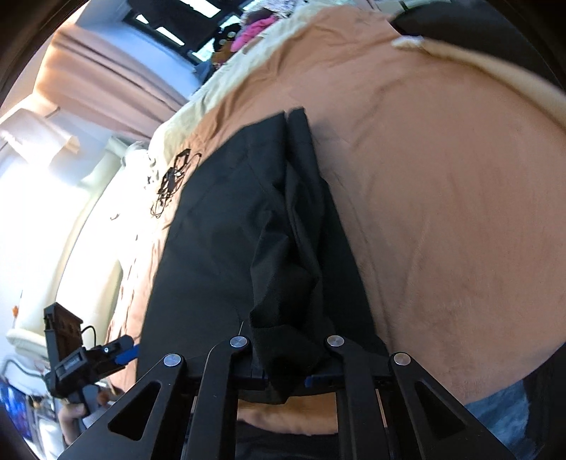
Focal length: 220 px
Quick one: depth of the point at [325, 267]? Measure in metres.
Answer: 0.16 m.
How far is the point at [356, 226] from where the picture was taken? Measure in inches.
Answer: 7 in.
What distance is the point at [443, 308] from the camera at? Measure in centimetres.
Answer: 10 cm.
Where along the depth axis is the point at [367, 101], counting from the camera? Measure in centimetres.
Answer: 23 cm.
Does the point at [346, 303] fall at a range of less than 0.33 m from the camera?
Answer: Yes.
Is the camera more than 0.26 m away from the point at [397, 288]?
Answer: No.
